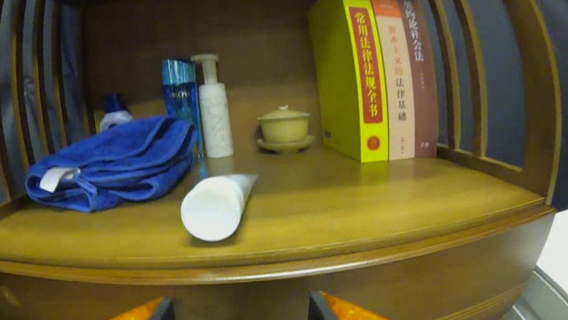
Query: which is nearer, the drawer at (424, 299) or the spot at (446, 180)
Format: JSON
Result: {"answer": "drawer at (424, 299)"}
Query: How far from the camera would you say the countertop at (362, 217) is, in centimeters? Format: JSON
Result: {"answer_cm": 20.3}
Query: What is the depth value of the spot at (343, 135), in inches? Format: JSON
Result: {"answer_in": 16.2}
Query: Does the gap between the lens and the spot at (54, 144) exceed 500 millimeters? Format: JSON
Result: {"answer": false}
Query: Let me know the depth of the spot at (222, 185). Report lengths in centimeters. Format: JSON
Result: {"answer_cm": 18.1}
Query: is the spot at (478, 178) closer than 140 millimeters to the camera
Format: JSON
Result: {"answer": false}
